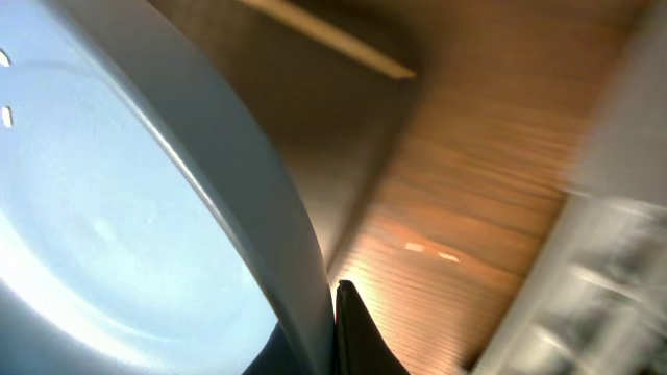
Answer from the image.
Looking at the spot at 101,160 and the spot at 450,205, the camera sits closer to the spot at 101,160.
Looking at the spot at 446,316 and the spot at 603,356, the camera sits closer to the spot at 603,356.
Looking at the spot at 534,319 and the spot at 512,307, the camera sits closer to the spot at 534,319.
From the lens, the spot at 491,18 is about 228 millimetres away.
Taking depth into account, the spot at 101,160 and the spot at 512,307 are 257 millimetres apart.
